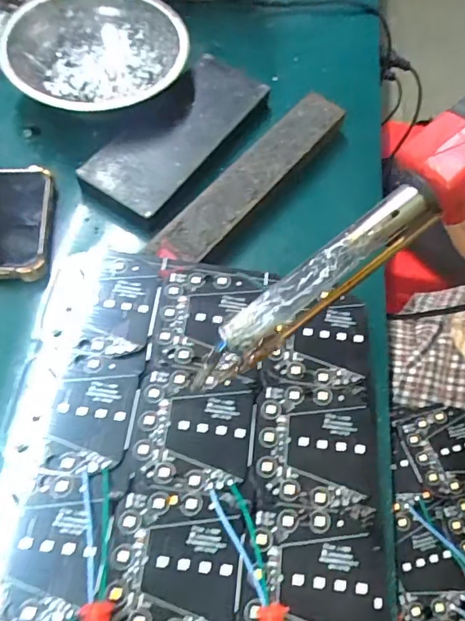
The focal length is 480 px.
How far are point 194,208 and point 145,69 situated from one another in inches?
5.49

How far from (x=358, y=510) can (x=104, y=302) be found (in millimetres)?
150

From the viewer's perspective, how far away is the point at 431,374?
1.205 feet

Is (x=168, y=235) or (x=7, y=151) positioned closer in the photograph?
(x=168, y=235)

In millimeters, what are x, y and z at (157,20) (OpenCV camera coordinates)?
(-56, -217, 351)

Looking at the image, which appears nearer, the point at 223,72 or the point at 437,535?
the point at 437,535

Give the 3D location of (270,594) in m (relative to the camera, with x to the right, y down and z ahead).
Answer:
(0.015, 0.111, 0.188)

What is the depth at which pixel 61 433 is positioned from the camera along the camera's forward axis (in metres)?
0.206

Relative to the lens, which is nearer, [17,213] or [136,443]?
[136,443]

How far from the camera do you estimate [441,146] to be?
0.509 feet

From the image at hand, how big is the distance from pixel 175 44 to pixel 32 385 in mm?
264

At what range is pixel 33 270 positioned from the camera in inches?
10.80

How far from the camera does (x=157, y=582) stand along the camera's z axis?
7.33 inches

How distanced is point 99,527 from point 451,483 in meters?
0.223

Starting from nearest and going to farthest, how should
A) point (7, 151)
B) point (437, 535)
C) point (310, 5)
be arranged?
point (437, 535) → point (7, 151) → point (310, 5)

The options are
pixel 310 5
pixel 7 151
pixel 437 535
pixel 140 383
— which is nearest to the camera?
pixel 140 383

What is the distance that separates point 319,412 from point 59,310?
0.133 meters

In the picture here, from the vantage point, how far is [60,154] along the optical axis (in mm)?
330

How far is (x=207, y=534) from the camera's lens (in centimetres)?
19.6

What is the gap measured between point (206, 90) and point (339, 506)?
28.8 cm

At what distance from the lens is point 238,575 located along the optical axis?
0.190 meters

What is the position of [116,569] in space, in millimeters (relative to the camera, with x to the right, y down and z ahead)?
(-45, 101, 186)

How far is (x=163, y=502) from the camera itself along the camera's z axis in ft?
0.653
